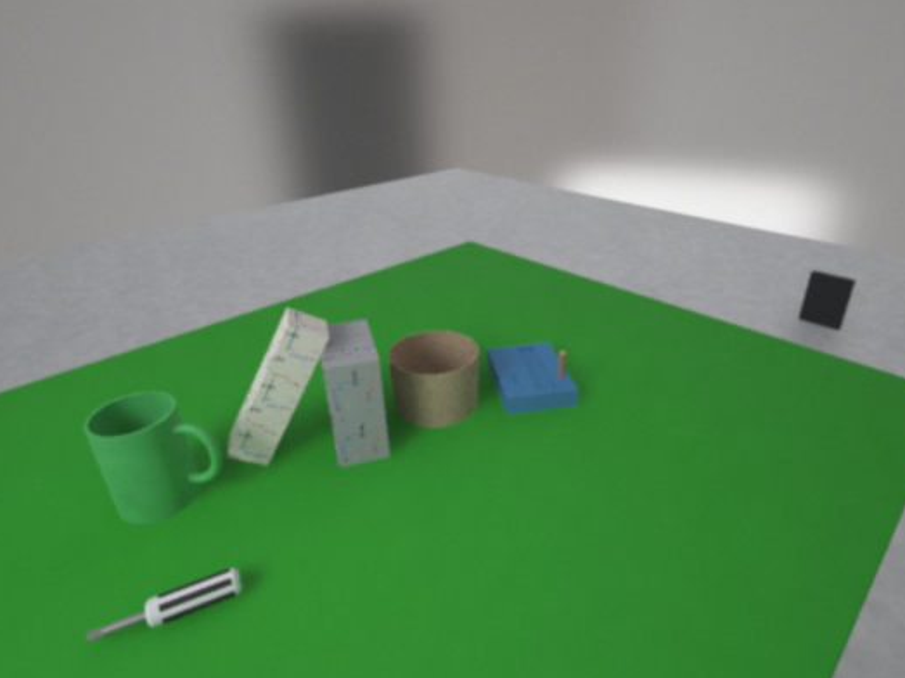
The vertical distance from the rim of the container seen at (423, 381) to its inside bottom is 0.072 meters.
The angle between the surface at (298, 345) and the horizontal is 90 deg.
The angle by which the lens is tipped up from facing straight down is 62 deg.
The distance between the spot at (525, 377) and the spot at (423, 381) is 0.151 meters.
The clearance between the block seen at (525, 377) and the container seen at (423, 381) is 0.030 meters.
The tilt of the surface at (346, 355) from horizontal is 1 deg.
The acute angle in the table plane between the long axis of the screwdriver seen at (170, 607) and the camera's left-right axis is 25 deg.
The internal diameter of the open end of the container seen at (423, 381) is 0.109 meters.
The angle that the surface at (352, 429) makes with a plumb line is 0 deg.
